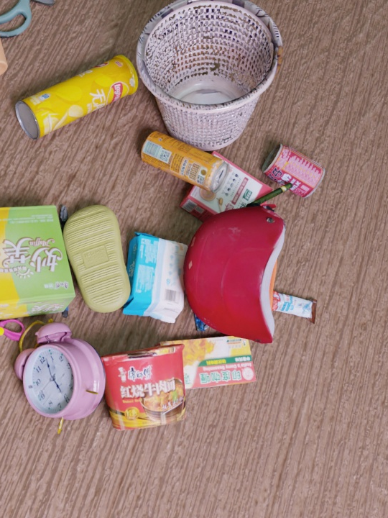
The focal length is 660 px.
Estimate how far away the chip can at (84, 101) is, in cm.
112.8
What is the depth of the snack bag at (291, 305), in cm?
113.5
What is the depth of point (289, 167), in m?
1.169
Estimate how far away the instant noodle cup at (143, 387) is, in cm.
97.1
